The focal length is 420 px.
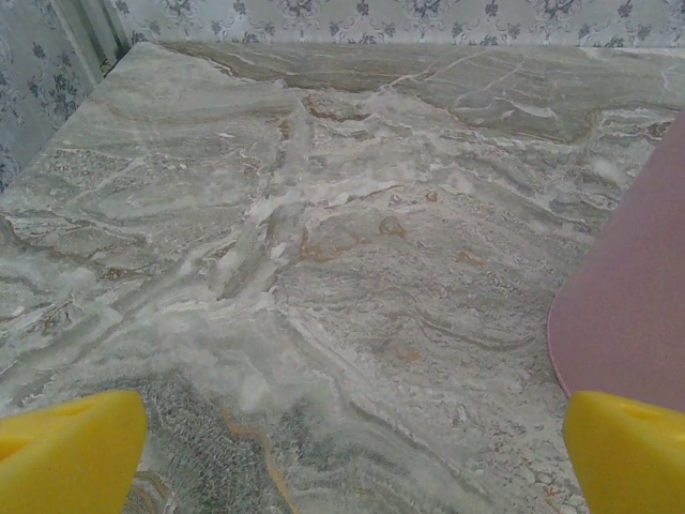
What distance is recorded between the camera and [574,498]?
14.3 cm

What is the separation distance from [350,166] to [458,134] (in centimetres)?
7.9

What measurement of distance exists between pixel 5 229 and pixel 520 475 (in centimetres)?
28.3

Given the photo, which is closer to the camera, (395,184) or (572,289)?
(572,289)

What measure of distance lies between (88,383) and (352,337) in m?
0.112

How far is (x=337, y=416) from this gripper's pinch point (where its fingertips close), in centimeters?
7.5

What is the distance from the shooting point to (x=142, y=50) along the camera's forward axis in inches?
14.70

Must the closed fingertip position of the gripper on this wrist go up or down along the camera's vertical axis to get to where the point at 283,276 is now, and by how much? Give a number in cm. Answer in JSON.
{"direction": "up", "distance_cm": 2.6}

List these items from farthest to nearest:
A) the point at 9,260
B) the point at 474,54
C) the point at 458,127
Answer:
the point at 474,54
the point at 458,127
the point at 9,260

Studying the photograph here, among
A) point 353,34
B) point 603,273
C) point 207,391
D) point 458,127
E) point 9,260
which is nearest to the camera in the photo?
point 603,273

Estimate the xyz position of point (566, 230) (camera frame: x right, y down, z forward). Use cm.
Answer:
(11.6, -1.4, 22.2)

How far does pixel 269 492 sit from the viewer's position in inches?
5.76

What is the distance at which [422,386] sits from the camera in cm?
17.0

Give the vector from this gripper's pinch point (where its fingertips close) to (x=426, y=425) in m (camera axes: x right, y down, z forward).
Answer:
(0.029, 0.029, 0.067)

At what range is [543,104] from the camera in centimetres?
30.2

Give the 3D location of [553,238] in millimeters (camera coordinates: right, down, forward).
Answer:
(108, -10, 219)

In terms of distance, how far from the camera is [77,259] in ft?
0.713

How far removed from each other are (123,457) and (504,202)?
0.704 feet

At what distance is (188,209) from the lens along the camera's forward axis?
0.239 metres

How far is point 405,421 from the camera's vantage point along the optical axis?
0.161 meters

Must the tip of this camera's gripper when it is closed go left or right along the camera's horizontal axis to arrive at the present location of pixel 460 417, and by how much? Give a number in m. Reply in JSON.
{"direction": "right", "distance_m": 0.042}

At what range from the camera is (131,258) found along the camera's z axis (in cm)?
21.7

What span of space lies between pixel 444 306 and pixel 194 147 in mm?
194

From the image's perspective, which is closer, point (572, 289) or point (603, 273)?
point (603, 273)

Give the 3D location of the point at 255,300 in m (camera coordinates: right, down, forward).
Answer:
(-0.044, 0.020, 0.199)

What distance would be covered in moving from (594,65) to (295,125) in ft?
0.815

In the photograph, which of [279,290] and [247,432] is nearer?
[247,432]
